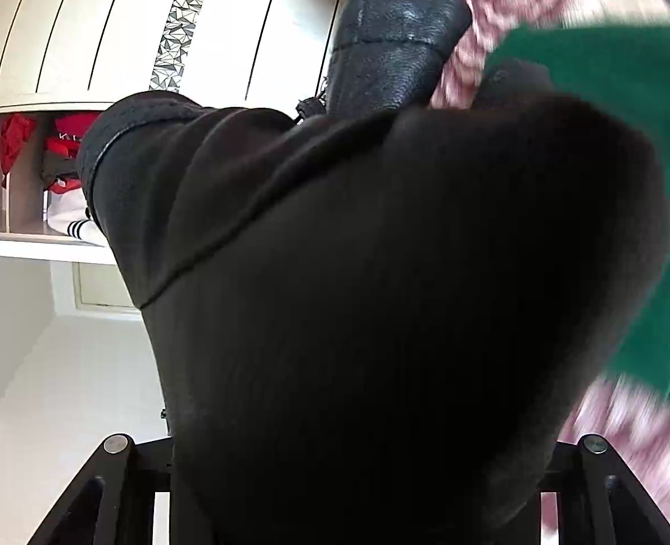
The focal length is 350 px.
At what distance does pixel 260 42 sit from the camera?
4.479ft

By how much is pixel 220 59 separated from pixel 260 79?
0.23 m

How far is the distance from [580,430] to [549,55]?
1.281 ft

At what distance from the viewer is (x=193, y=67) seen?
4.215 feet

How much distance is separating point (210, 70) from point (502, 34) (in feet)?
4.65

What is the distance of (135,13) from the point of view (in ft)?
3.56

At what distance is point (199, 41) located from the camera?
4.127ft

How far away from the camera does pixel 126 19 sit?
107.6 cm

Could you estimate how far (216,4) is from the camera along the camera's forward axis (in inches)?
48.19

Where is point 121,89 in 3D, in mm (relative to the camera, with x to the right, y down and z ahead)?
(-985, -820, 1180)

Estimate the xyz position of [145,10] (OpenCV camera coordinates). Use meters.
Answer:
(-0.934, -1.236, 1.101)

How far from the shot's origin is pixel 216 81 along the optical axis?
1.35 meters

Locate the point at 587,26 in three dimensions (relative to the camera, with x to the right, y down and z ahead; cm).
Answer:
(25.2, -25.1, 20.8)

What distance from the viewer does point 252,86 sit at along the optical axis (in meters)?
1.41

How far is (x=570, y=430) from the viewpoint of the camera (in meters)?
0.25
